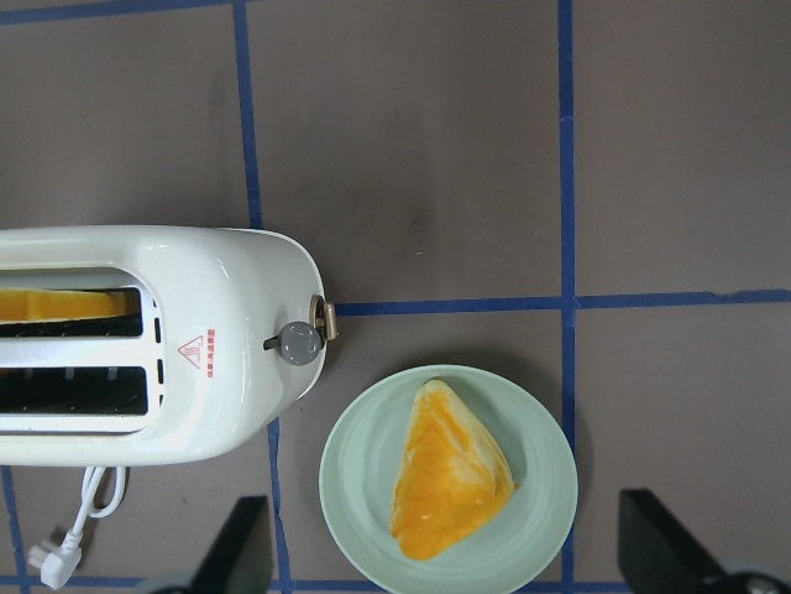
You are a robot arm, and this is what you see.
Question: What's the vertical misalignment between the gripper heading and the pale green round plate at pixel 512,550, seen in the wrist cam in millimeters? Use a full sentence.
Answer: Measured in the wrist cam image, the pale green round plate at pixel 512,550's vertical distance from the end effector's aim line is 176 mm down.

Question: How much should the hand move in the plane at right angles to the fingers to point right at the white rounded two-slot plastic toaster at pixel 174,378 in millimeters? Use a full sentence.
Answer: To center the white rounded two-slot plastic toaster at pixel 174,378 on the tool axis, the gripper moves 127 mm left and 1 mm up.

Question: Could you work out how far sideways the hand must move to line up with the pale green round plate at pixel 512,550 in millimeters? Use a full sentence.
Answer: The side offset from the fingertips to the pale green round plate at pixel 512,550 works out to 78 mm right.

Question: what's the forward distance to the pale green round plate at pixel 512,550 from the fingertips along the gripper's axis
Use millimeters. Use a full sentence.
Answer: The approach depth from the fingertips to the pale green round plate at pixel 512,550 is about 282 mm.

